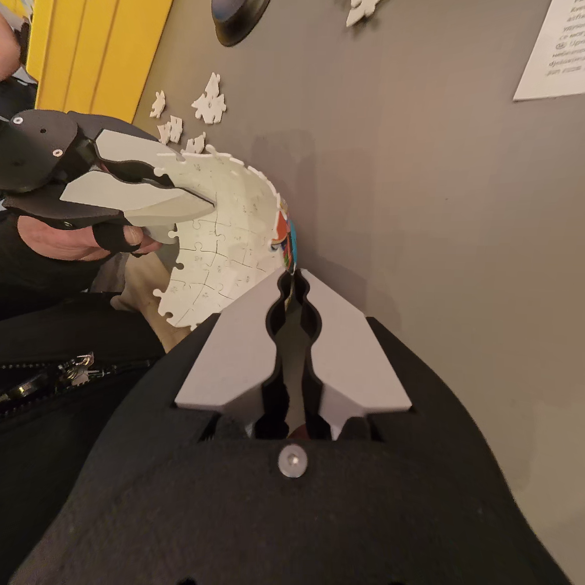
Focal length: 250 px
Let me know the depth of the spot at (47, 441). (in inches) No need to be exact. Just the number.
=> 7
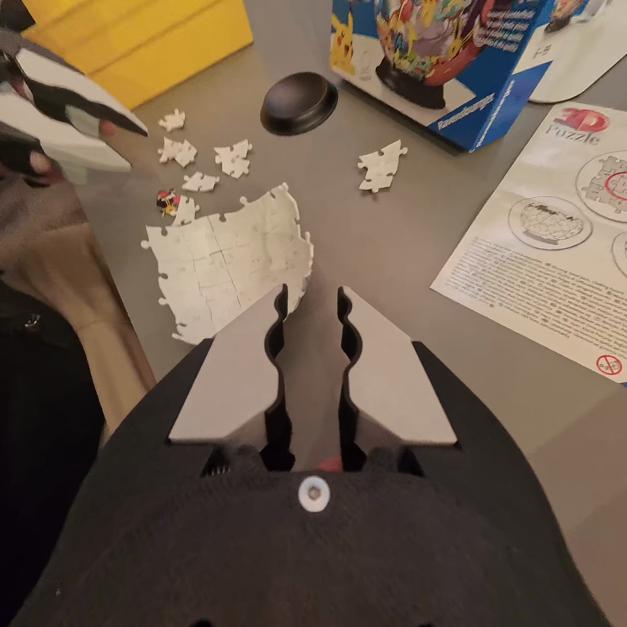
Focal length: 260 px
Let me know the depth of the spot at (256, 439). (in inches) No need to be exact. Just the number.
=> 3
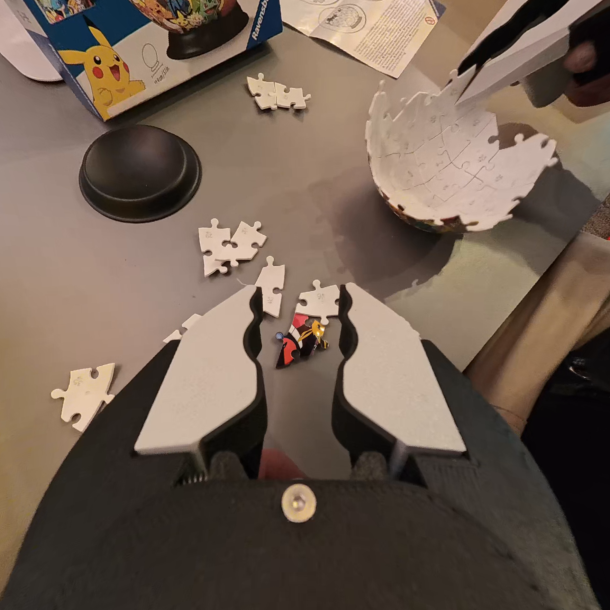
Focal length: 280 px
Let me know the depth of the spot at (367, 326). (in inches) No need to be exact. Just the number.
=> 4
